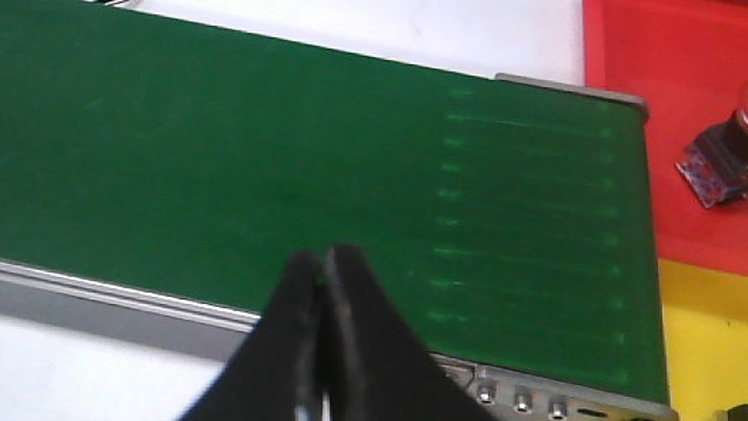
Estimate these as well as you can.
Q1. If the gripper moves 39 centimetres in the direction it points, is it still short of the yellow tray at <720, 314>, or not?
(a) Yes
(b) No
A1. b

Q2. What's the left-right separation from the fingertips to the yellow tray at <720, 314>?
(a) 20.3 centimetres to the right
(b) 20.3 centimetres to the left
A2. a

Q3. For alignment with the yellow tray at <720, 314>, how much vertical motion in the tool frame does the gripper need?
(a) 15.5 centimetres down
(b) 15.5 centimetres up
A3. a

